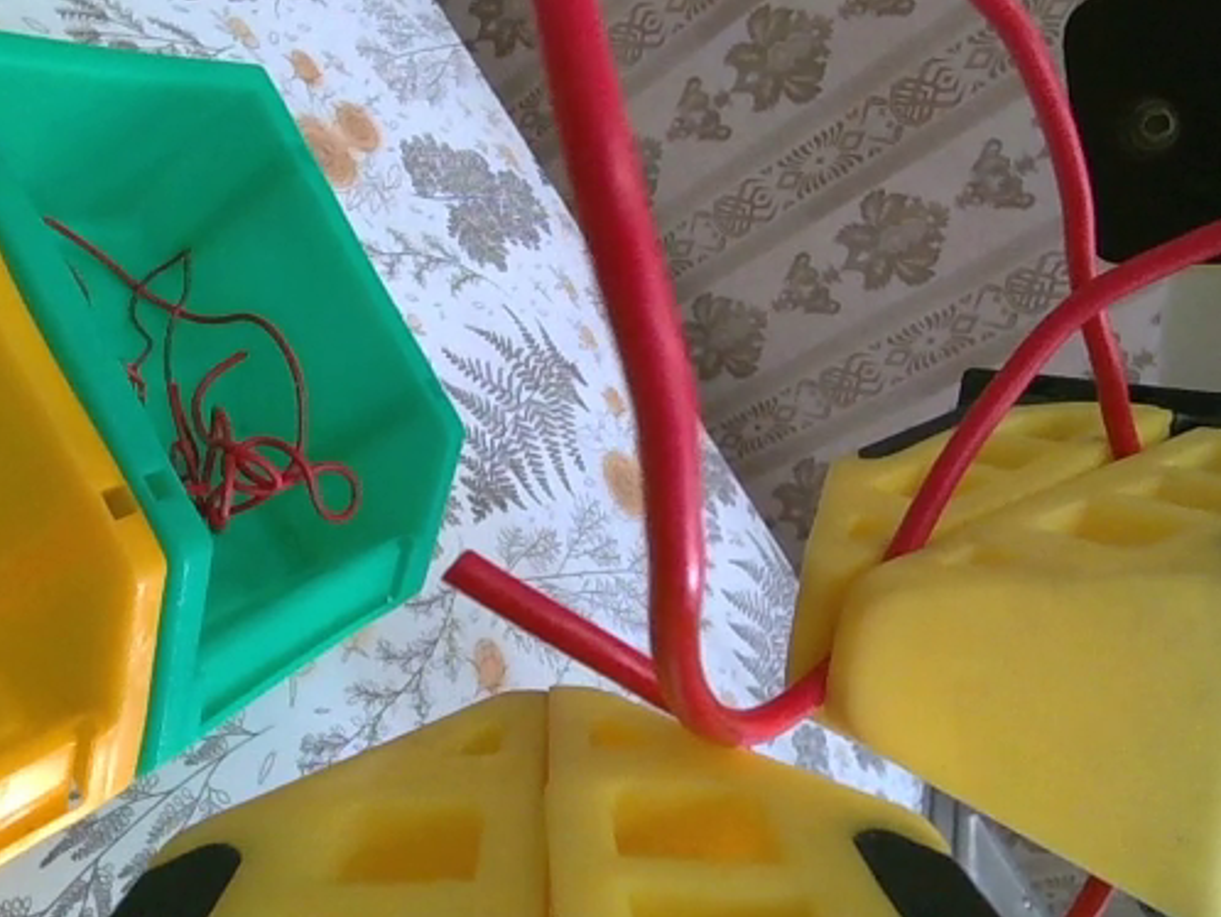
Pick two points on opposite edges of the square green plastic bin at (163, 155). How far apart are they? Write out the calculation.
True size ≈ 18.1 cm
Opposite edges: (114, 49), (319, 650)
Size in the image = √((319 − 114)² + (650 − 49)²) = 635 px
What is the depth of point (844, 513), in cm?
10.6
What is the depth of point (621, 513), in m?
0.514
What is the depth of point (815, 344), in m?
0.659
